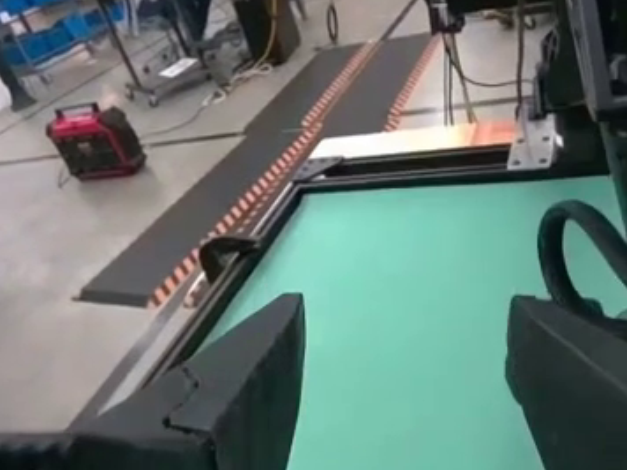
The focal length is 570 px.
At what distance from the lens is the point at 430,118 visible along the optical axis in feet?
8.570

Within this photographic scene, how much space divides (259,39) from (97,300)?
2597 mm

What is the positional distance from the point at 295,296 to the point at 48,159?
14.117ft

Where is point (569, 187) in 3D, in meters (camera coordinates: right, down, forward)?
(0.293, -0.054, 0.628)

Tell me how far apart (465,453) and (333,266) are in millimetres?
280

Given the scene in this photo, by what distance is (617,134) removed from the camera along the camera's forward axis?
0.180m

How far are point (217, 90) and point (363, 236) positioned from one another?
3695mm

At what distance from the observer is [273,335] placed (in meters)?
0.086

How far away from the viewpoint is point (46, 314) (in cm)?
235.1

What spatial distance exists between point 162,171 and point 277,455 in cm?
324.7

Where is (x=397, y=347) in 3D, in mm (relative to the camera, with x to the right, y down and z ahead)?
(77, 102, 518)

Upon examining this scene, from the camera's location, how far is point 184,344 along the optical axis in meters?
0.599

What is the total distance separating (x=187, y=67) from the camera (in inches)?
171.22

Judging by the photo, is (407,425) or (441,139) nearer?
(407,425)

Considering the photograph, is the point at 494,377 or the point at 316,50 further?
the point at 316,50

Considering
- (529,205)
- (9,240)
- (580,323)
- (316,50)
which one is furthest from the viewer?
(316,50)

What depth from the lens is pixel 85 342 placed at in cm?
210.5

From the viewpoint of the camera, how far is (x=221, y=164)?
9.949ft

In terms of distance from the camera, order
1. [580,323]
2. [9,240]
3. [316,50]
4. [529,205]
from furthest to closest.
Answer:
1. [316,50]
2. [9,240]
3. [529,205]
4. [580,323]

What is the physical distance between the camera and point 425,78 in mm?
3055

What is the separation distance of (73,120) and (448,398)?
10.690ft

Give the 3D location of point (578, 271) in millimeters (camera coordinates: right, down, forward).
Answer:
(250, 35, 520)

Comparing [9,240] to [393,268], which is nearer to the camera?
[393,268]
